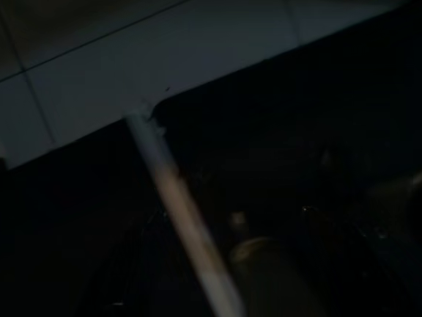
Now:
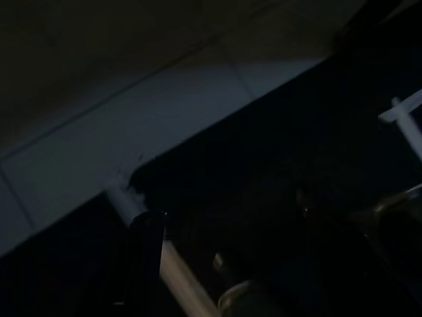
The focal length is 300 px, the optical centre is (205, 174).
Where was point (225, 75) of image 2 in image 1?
[274, 10]
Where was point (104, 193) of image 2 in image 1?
[124, 120]
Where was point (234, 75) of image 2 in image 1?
[284, 13]
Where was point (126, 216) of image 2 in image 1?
[143, 147]
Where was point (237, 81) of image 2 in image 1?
[286, 20]
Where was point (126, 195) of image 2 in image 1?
[146, 126]
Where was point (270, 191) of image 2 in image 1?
[295, 148]
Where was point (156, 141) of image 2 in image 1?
[185, 74]
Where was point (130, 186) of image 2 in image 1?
[152, 117]
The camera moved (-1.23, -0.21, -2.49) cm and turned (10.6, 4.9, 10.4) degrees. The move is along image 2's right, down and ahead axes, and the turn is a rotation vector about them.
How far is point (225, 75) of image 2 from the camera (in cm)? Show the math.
In image 1: (274, 10)
Lens distortion: small
Without the rotation = (274, 10) rotated by (-10.6, -4.9, -10.4) degrees = (220, 71)
Shift in x = 220 - 225 = -5 px, too small to triangulate
Estimated depth ~ 74.6 cm
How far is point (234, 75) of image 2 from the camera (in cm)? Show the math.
In image 1: (284, 13)
Lens distortion: small
Without the rotation = (284, 13) rotated by (-10.6, -4.9, -10.4) degrees = (230, 72)
Shift in x = 230 - 234 = -4 px, too small to triangulate
Estimated depth ~ 74.6 cm
